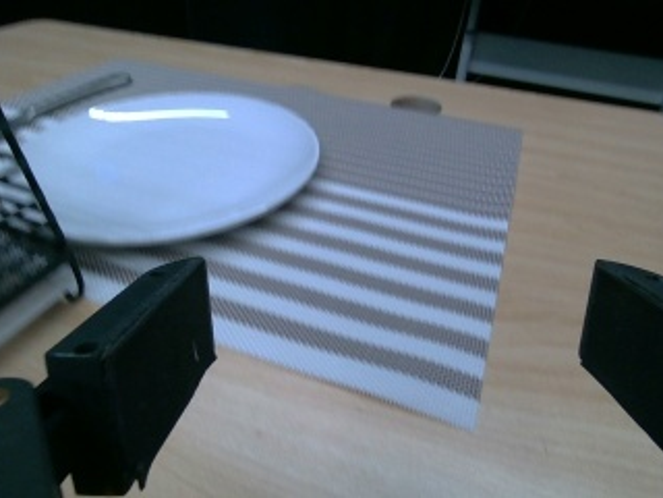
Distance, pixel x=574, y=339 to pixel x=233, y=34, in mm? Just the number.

1557

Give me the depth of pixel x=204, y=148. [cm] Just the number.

34.5

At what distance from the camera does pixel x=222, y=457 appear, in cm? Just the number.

16.9

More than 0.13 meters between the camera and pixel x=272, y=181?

Yes

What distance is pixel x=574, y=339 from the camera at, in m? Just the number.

0.211

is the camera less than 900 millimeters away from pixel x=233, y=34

No

